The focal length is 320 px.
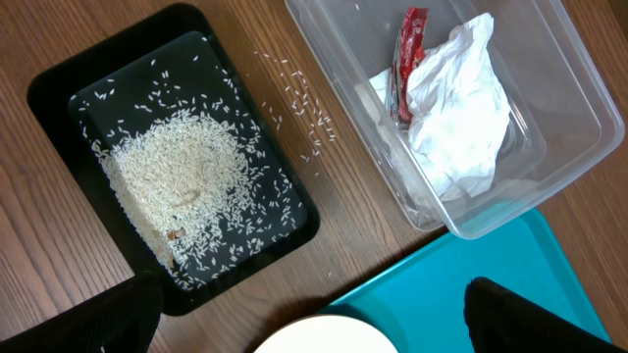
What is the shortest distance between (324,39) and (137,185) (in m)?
0.256

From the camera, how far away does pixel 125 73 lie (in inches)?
13.33

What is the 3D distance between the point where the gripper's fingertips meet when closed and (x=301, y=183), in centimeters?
26.5

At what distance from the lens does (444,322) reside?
1.232 ft

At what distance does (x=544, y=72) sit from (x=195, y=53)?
365 mm

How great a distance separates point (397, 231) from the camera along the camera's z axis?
1.216 ft

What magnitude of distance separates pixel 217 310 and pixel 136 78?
0.266 m

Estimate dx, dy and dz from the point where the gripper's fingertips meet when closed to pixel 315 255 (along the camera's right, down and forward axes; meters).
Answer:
(0.000, 0.054, 0.266)

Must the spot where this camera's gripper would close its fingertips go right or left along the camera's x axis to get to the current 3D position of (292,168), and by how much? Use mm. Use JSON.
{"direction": "left", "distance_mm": 25}

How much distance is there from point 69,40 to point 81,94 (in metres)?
0.055

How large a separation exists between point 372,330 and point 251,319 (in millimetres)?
133

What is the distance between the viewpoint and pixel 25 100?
0.325 meters

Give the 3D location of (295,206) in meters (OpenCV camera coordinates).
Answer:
(-0.022, 0.032, 0.357)

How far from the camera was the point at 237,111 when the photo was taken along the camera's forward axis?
35.1 centimetres

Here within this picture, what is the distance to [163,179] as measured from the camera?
34.2 cm

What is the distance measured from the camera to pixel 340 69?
35.2 cm

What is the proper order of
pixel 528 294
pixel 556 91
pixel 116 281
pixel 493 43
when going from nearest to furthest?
pixel 556 91, pixel 116 281, pixel 493 43, pixel 528 294

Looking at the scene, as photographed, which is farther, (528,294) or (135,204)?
(528,294)

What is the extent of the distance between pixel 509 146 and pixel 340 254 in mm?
240

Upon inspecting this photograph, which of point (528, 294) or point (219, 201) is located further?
point (528, 294)

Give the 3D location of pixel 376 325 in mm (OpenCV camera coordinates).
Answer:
(70, 170, 367)

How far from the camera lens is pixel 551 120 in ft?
1.137

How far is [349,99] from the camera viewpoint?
0.359 m

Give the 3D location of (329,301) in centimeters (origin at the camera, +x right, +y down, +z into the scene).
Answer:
(1.5, 14.1, 36.3)

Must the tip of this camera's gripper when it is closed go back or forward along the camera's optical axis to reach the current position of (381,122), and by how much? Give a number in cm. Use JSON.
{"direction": "forward", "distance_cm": 23.4}

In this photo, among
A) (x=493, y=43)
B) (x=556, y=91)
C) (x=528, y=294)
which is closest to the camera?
(x=556, y=91)
